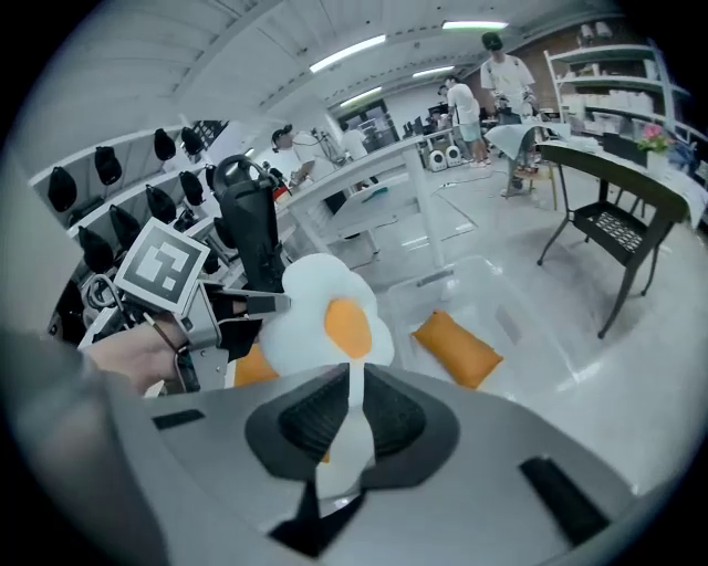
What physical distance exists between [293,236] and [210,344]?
2905mm

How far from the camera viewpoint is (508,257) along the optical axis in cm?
85.5

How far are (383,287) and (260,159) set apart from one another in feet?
16.247

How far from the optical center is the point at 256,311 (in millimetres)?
162

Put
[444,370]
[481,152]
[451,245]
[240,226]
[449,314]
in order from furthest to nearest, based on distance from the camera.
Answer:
[481,152], [451,245], [449,314], [444,370], [240,226]

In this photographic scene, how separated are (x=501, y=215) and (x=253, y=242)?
1845 millimetres

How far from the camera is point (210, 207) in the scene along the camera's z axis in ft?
4.222

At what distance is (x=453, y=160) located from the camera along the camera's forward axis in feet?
8.818

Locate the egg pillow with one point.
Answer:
[315,315]

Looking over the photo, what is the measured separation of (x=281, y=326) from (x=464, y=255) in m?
1.213

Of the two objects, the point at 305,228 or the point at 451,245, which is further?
the point at 451,245

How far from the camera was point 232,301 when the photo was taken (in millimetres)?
147

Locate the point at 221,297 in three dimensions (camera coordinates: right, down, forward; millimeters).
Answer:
(-135, 15, 137)

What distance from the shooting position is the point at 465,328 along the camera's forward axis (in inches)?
27.84

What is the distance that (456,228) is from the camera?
1.302m

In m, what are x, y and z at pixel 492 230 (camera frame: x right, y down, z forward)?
(1.055, -0.412, 1.079)

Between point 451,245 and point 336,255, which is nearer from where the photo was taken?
point 451,245

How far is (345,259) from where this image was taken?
1755 millimetres
